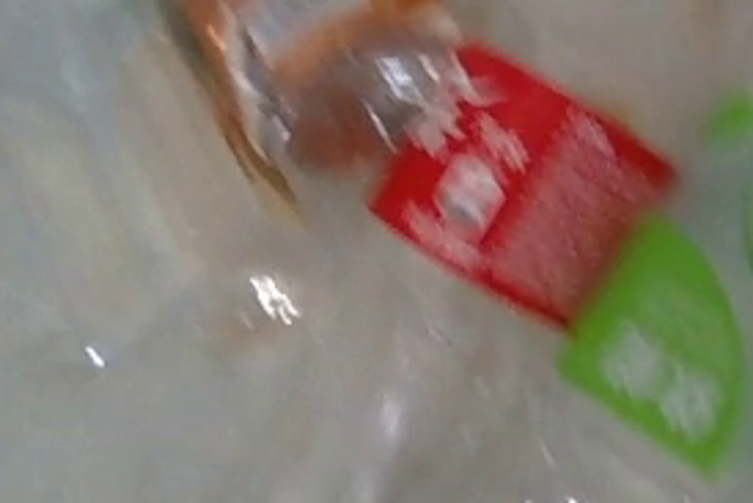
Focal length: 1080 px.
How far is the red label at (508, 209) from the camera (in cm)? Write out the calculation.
Actual size ~ 4.4 cm
Edges: (467, 278), (576, 100)
Apparent size = sqrt((576 - 467)**2 + (278 - 100)**2) = 209 px
Distance from the camera = focal length * actual size / apparent size = 1080 * 4.4 / 209 = 22.7 cm
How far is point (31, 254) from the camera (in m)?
0.341
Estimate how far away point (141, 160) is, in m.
0.289
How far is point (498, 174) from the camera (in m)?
0.231
